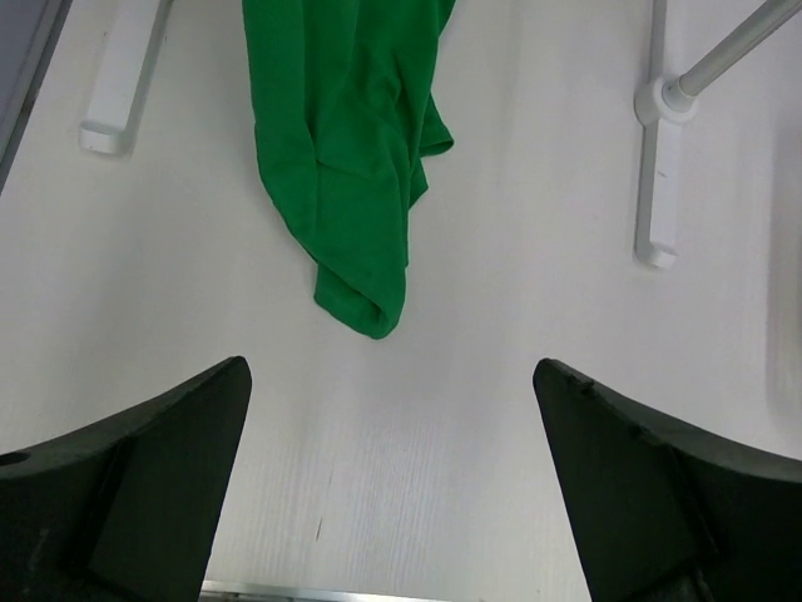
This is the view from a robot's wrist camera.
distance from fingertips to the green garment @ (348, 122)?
approx. 305mm
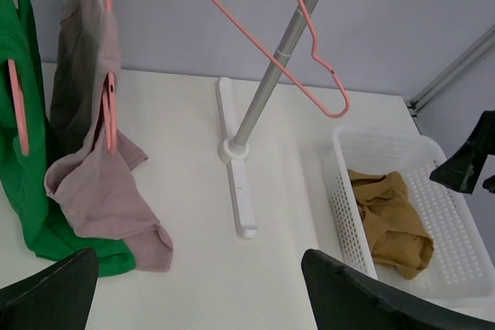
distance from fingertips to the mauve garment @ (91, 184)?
approx. 330mm
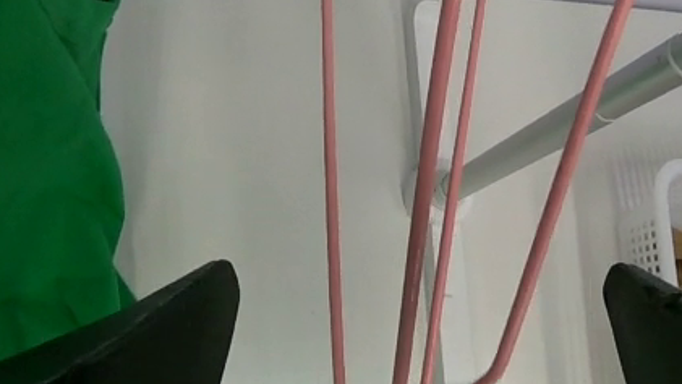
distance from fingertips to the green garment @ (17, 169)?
approx. 264mm
